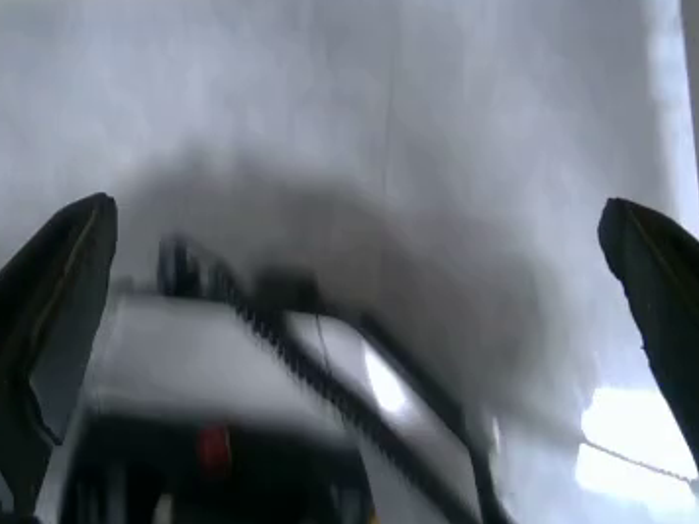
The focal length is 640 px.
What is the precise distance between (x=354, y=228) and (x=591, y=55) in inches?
12.04

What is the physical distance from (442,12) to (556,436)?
0.478 m

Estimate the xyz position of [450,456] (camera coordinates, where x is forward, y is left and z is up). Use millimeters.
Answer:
(537, -82, -159)

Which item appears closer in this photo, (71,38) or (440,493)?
(440,493)

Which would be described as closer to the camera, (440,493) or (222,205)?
(440,493)

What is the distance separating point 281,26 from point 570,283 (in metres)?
0.425

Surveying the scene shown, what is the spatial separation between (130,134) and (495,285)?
0.473 m

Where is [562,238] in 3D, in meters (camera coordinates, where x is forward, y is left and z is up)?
(0.683, -0.223, 0.026)

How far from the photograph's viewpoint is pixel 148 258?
31.34 inches

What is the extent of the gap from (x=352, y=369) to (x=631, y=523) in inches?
16.15

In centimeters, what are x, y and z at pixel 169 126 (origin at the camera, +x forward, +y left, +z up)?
(76.1, 21.9, 16.6)

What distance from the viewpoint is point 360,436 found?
1.741 feet

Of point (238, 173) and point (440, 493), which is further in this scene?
point (238, 173)

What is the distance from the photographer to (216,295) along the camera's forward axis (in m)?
0.566

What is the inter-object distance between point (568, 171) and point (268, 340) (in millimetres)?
360

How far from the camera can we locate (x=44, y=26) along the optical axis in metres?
0.771

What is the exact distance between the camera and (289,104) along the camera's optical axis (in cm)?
72.6

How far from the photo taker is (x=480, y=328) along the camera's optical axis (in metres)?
0.719

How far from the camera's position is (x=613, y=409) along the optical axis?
70.5 centimetres

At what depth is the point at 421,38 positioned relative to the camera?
68.2 cm

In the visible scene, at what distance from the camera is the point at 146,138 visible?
2.526 ft
